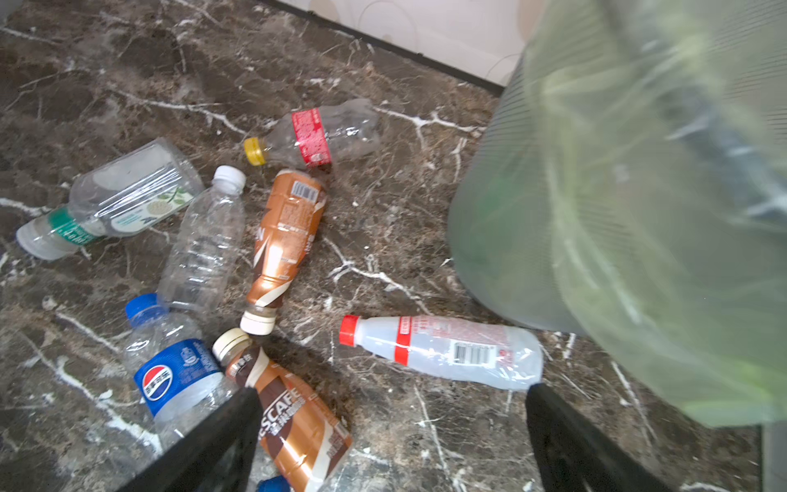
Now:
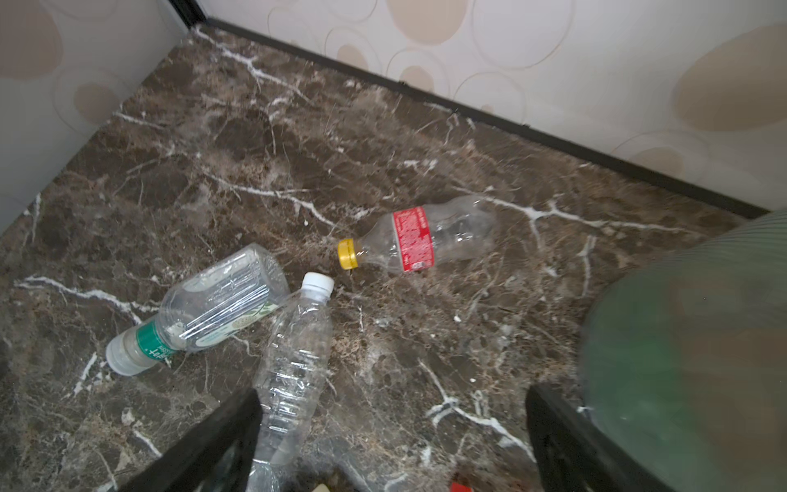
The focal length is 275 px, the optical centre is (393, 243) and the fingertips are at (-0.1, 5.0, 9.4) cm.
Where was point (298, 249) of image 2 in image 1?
[212, 154]
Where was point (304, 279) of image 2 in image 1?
[216, 172]
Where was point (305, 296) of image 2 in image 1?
[218, 187]
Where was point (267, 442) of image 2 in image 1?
[185, 300]
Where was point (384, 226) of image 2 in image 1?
[284, 123]
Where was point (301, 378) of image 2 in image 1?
[219, 257]
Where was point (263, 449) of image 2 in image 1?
[184, 306]
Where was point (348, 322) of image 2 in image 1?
[261, 212]
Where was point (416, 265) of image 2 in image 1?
[314, 157]
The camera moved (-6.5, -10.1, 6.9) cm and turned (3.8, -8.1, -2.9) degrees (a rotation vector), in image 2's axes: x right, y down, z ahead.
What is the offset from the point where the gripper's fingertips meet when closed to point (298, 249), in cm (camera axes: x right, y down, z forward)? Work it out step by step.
Same point in image 1: (212, 154)
Lens distortion: small, but non-square pixels can throw off triangulation
Depth ≈ 32.9 cm
Right of the camera = (x − centre x) × depth / focal length = (298 − 393) × 32.9 / 275 = -11.4 cm
Down from the camera = (y − centre y) × depth / focal length = (249 − 243) × 32.9 / 275 = 0.7 cm
Offset = (right, down, depth) − fingertips = (-11.4, 0.7, 32.9) − (-0.1, 5.0, 9.4) = (-11.3, -4.3, 23.5) cm
Between the fingers? no
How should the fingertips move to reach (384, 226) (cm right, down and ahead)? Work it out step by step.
Same point in image 1: (284, 123)
Lens distortion: small, but non-square pixels can throw off triangulation
Depth ≈ 27.8 cm
Right of the camera = (x − centre x) × depth / focal length = (384 − 393) × 27.8 / 275 = -0.9 cm
Down from the camera = (y − centre y) × depth / focal length = (226 − 243) × 27.8 / 275 = -1.7 cm
Offset = (right, down, depth) − fingertips = (-0.9, -1.7, 27.8) − (-0.1, 5.0, 9.4) = (-0.8, -6.7, 18.4) cm
Between the fingers? no
